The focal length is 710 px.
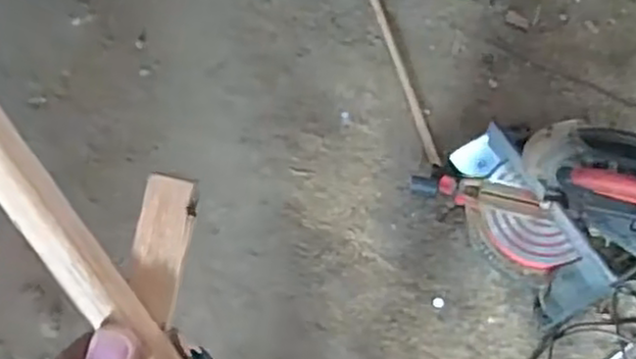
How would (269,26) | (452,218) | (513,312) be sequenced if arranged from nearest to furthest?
(513,312) → (452,218) → (269,26)

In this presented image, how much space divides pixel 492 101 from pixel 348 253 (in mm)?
541

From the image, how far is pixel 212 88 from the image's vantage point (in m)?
1.81

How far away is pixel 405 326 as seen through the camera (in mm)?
1551

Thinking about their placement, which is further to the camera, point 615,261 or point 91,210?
point 91,210

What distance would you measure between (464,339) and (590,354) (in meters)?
0.28

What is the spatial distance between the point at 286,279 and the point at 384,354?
27.2 centimetres

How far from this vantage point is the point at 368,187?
1.70m

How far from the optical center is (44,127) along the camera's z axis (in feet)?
5.70

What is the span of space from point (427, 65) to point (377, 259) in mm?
546

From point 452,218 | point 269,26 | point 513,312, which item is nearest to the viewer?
point 513,312

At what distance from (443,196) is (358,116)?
0.980 feet

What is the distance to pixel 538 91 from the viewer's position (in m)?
1.80

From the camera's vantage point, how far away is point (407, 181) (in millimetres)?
1680

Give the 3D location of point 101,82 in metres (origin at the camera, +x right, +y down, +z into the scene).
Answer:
(-0.547, -0.244, 1.880)

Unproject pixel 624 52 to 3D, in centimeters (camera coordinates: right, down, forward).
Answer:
(82.4, -34.2, 185.9)

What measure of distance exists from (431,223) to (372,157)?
0.21 m

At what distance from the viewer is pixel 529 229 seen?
61.61 inches

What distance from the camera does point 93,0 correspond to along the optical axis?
6.761ft

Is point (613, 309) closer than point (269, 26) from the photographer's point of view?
Yes

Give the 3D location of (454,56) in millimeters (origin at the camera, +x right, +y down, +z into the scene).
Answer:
(359, -324, 1863)

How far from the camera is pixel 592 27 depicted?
74.20 inches

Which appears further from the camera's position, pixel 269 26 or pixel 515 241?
pixel 269 26
